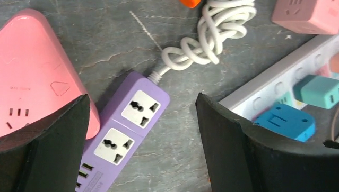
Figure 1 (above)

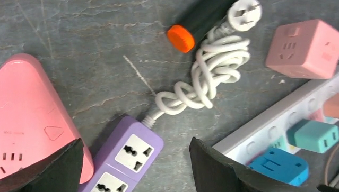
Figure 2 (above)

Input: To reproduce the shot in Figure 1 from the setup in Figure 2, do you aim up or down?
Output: down
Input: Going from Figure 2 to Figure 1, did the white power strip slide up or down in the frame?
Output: up
